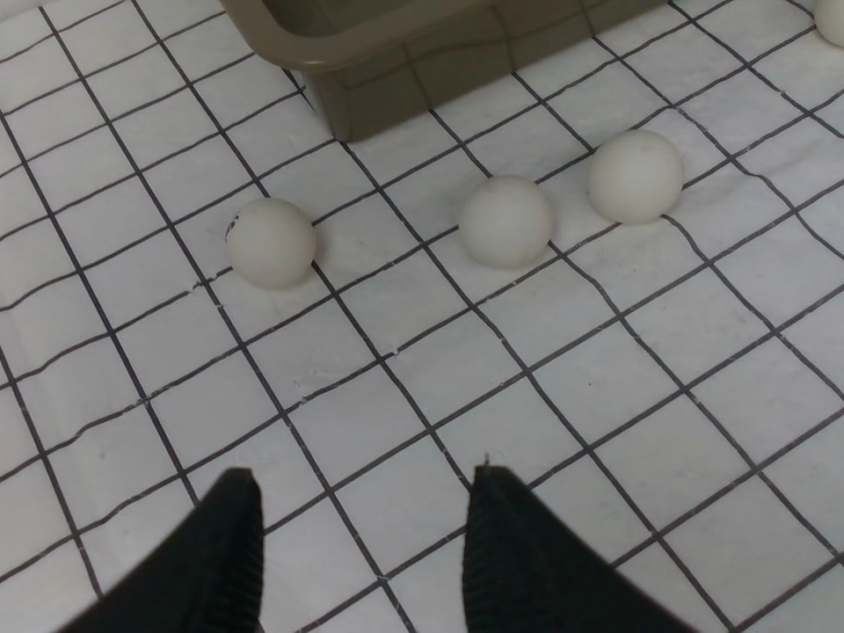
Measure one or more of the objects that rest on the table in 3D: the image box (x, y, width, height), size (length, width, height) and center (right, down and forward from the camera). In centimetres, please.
1. white ball: [459, 176, 95, 93]; [3.7, 2.9, 3.4]; [3.6, -3.7, 35.2] cm
2. white ball: [225, 198, 91, 92]; [3.4, 3.2, 3.6]; [-6.5, -2.7, 34.5] cm
3. white ball: [588, 130, 96, 94]; [3.8, 2.9, 3.3]; [9.2, -5.7, 36.3] cm

